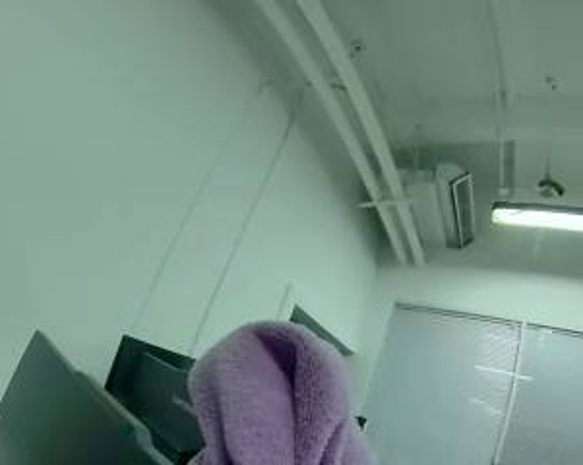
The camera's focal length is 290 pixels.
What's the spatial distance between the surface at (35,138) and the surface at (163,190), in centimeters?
About 55 cm.
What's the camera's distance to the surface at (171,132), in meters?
It's about 1.31 m away.
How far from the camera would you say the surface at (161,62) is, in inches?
I'd estimate 50 in.
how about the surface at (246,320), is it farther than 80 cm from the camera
yes
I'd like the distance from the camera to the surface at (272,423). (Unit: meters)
Close to 0.08 m.
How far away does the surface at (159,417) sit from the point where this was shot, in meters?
I'd estimate 0.58 m.
